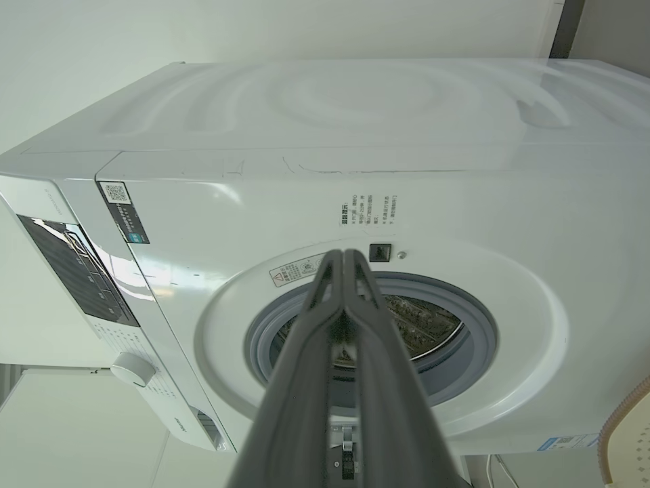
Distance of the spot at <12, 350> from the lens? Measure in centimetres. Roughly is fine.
139 cm

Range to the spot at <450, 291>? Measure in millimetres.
375 mm

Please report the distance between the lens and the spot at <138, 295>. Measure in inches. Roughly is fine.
15 in

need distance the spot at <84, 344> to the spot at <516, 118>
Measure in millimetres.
1606 mm

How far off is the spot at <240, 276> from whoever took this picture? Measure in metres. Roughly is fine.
0.35 m

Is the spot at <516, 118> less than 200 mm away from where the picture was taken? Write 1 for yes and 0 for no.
0

